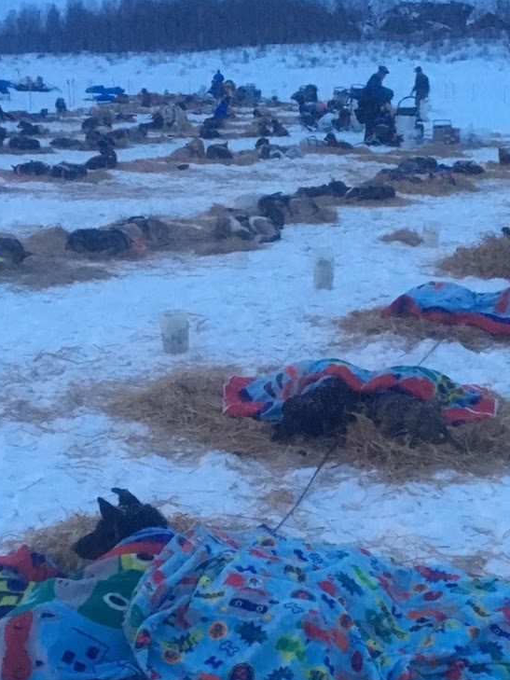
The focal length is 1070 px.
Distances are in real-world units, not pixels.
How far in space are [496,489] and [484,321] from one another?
2.92m

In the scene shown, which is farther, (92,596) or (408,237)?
(408,237)

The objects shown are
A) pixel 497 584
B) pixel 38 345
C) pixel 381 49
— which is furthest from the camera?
pixel 381 49

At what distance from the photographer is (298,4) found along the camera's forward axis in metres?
64.6

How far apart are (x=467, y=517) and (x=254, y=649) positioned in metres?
1.92

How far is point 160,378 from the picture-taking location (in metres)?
7.12

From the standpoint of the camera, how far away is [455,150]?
22.0m

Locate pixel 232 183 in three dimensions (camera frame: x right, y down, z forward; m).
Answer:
(-0.36, -2.52, 17.53)

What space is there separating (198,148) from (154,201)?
5487 mm

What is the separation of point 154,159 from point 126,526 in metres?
16.9

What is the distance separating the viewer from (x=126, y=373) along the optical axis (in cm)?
731

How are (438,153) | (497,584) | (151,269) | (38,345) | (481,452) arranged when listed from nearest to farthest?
(497,584) < (481,452) < (38,345) < (151,269) < (438,153)

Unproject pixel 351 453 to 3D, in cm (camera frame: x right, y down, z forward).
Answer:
(52, 61, 564)

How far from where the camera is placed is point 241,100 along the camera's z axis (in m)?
34.4

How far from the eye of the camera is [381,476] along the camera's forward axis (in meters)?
5.39

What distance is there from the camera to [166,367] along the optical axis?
7.44 meters

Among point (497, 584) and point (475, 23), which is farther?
point (475, 23)

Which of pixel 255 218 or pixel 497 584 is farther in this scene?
pixel 255 218

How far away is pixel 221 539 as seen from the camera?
3905 millimetres

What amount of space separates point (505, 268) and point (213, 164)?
10.5 metres

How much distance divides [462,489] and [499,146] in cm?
1842

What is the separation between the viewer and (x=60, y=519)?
4997 mm

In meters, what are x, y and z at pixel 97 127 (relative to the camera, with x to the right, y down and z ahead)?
(-3.66, -4.93, 25.45)
